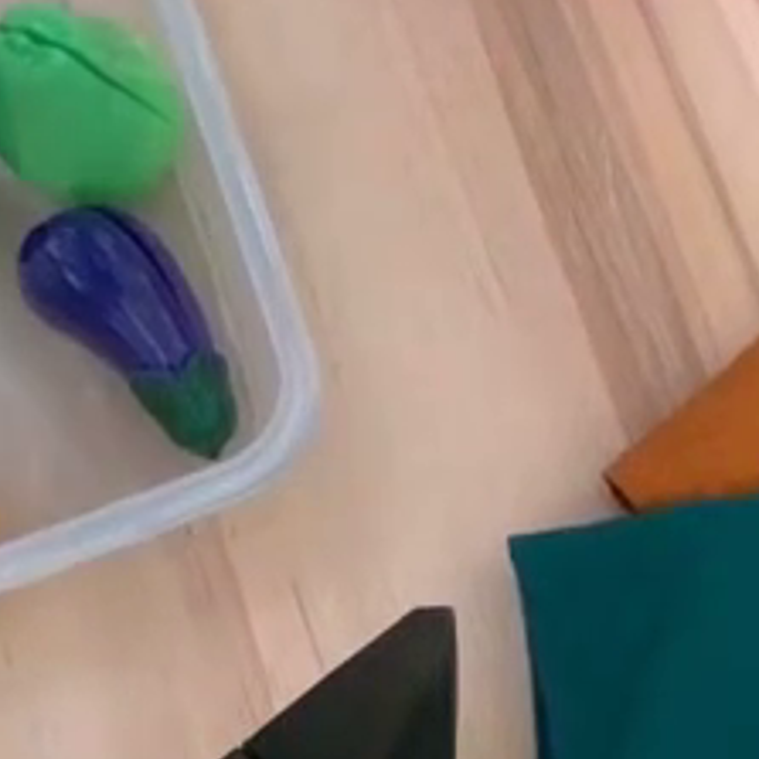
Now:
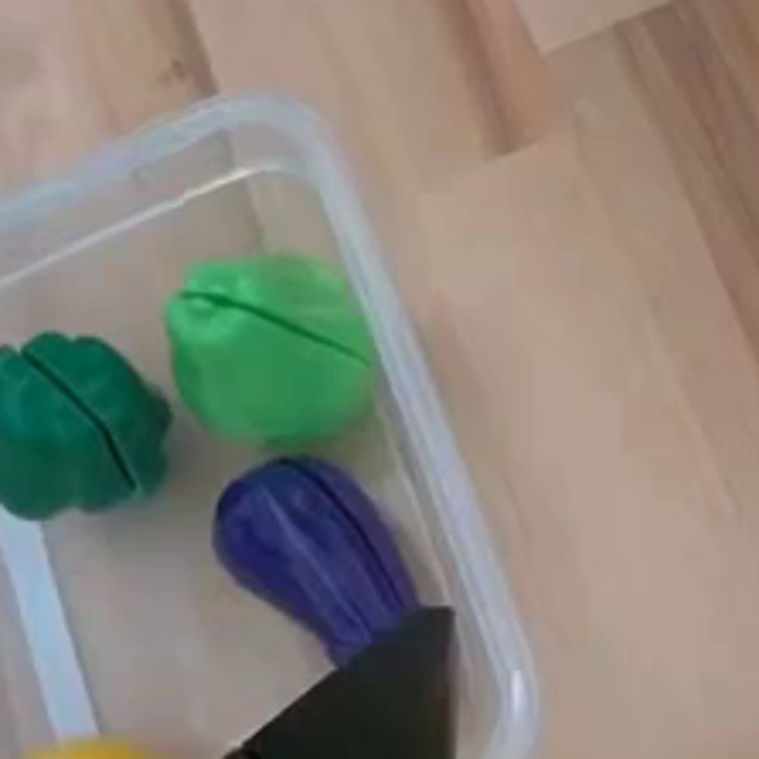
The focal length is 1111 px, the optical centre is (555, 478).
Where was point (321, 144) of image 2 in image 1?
out of view
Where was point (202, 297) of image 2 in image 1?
[21, 33]
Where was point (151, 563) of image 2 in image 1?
out of view
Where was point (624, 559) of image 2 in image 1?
[400, 325]
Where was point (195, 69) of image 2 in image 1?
out of view
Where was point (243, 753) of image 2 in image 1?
on the gripper
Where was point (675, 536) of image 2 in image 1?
[446, 307]
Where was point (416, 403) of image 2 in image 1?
[219, 136]
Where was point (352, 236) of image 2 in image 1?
out of view
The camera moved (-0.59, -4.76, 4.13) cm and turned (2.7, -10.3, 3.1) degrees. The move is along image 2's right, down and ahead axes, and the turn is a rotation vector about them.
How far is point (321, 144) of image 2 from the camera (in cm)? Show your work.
Match in image 1: out of view, so can't triangulate
Estimated depth ≈ 24.2 cm
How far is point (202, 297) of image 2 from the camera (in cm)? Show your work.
Match in image 1: (21, 33)
Lens distortion: small
With the camera's turn undone = (21, 33) rotated by (-2.7, 10.3, -3.1) degrees = (236, 142)
Parallax in y = 142 - 297 = -155 px
Pixels from centre = 142 - 478 = -336 px
Depth = (focal length · move down - pixels from centre · move ahead) / parallax = (1111 · (-4.76) - (-336) · 4.13) / (-155) = (-5288.36 - (-1387.68)) / (-155) = -3900.68 / (-155) = 25.2 cm
